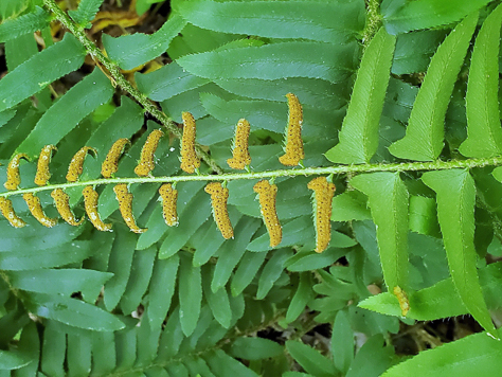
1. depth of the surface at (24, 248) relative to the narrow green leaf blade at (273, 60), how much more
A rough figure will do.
about 55 mm
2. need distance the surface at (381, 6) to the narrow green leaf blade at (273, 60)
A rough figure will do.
about 31 mm
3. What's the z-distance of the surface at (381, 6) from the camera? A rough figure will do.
about 163 mm
